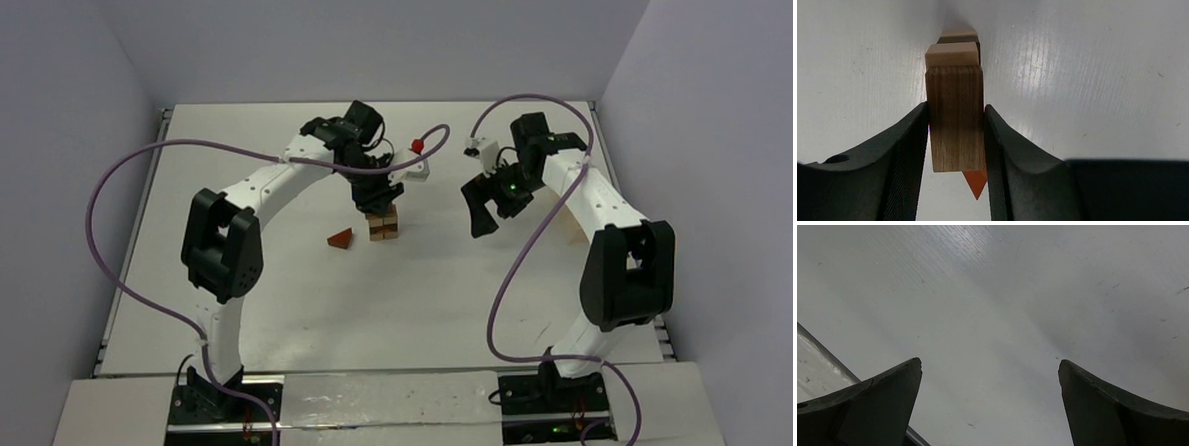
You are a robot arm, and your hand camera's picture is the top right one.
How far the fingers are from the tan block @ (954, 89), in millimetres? Approx. 13 mm
